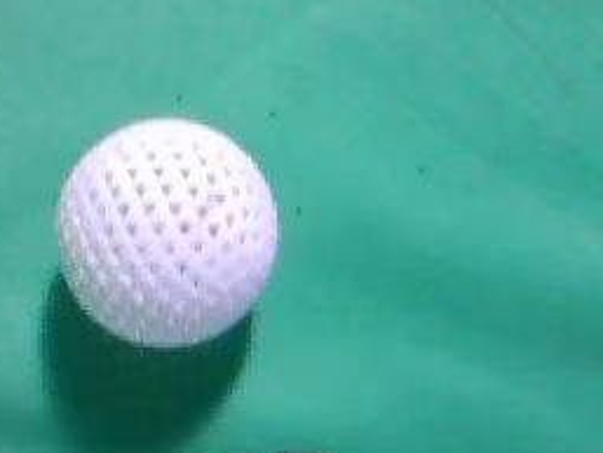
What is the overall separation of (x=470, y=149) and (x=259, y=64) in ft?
0.152

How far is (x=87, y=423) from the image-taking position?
224mm

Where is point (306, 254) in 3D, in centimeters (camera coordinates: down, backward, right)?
(0.6, -23.1, 0.1)

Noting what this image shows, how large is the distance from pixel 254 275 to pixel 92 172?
0.033 m

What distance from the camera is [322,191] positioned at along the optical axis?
233mm

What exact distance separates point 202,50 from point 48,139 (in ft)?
0.119

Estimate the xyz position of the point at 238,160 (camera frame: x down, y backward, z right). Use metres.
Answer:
(-0.012, -0.202, -0.011)

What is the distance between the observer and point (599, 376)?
23.2 cm

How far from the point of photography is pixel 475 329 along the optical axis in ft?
0.758

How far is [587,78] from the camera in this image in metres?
0.240

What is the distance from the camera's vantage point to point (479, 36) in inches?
9.42

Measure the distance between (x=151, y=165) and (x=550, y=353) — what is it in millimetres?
91

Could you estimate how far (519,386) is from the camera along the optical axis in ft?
0.756

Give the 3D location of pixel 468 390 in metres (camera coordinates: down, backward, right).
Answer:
(0.033, -0.230, 0.033)

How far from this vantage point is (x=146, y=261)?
0.189 m

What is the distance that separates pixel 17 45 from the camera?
0.764 ft

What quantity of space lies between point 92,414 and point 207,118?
63mm
